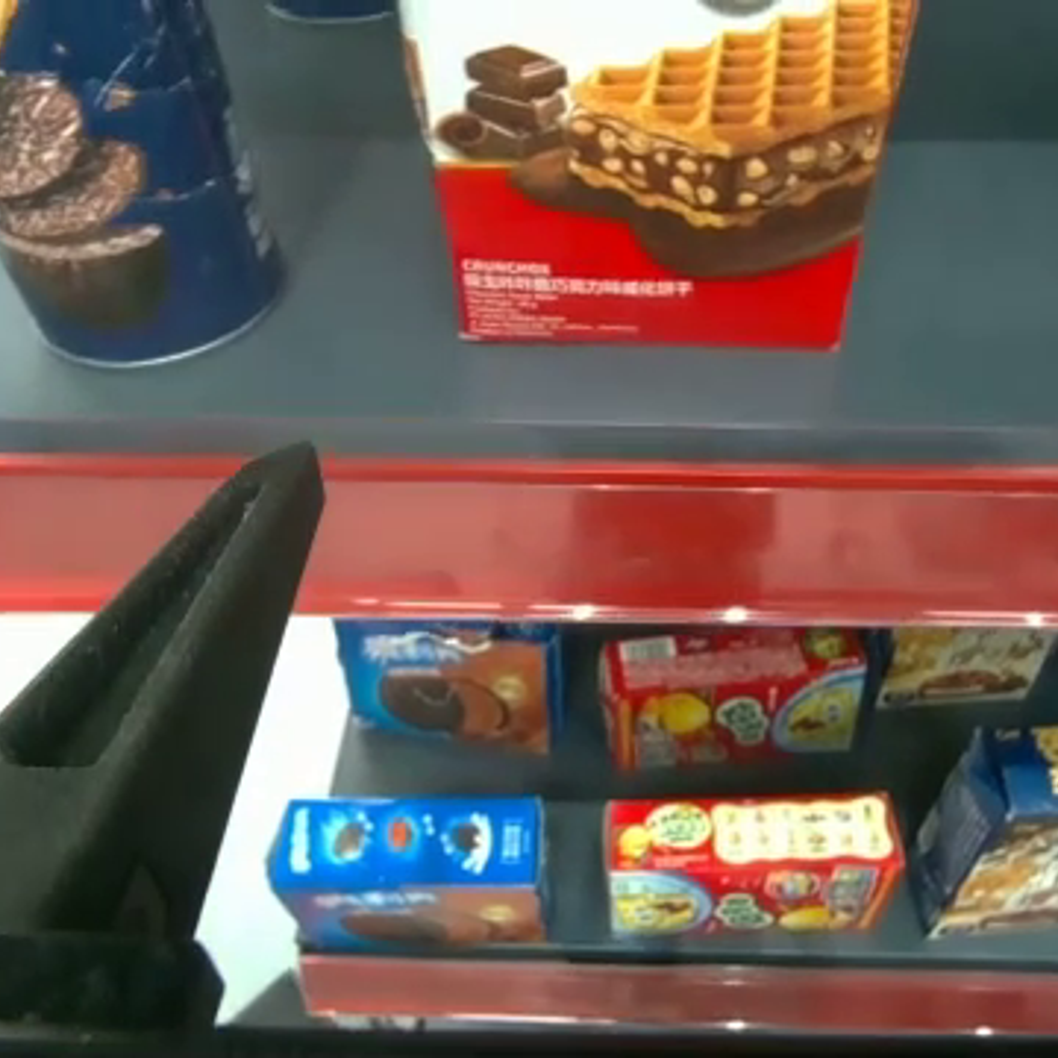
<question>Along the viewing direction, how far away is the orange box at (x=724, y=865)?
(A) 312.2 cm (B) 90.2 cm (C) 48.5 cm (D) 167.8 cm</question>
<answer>(C)</answer>
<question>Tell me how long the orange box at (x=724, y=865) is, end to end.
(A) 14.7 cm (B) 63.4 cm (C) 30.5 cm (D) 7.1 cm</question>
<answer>(A)</answer>
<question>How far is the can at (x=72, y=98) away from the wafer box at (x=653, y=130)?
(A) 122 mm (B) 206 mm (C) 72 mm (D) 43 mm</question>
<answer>(A)</answer>
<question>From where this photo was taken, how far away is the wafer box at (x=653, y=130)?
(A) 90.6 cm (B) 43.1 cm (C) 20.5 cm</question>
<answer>(C)</answer>
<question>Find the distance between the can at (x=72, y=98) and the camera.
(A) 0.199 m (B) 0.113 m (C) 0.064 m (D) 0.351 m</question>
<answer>(A)</answer>
